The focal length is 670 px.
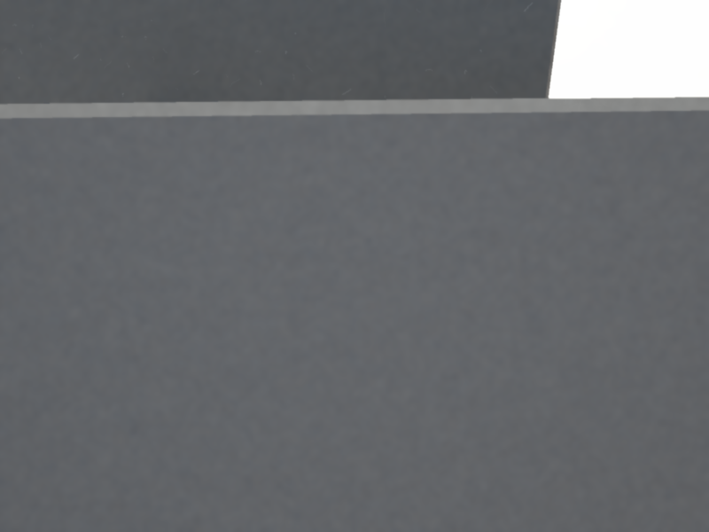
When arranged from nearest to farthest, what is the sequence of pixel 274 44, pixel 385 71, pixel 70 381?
pixel 70 381 < pixel 385 71 < pixel 274 44

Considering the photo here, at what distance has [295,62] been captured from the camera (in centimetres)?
43.7

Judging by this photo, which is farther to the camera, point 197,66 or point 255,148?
point 197,66

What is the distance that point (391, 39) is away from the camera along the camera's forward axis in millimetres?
398

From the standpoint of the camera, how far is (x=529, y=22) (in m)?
0.356

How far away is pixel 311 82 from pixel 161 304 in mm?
219

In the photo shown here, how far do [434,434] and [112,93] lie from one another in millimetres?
385

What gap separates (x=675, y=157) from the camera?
0.819 feet

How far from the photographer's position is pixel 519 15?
1.170 ft

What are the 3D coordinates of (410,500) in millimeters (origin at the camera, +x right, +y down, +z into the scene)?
(28, 115, 329)

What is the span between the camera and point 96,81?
1.753 feet

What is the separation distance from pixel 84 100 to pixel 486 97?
1.126 ft

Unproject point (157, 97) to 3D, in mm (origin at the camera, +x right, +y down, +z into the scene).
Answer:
(-150, -129, 509)

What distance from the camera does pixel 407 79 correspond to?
40.3 centimetres

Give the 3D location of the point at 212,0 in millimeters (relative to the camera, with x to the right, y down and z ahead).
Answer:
(-95, -178, 448)

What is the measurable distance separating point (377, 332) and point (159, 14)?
320 mm

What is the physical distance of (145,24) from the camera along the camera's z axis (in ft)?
1.591

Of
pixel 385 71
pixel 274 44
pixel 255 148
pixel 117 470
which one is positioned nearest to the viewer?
pixel 255 148

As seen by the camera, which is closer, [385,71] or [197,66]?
[385,71]

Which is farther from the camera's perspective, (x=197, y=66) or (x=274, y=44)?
(x=197, y=66)

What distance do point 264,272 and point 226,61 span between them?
0.250m

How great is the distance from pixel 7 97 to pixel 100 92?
123 mm

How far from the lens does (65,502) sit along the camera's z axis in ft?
1.058
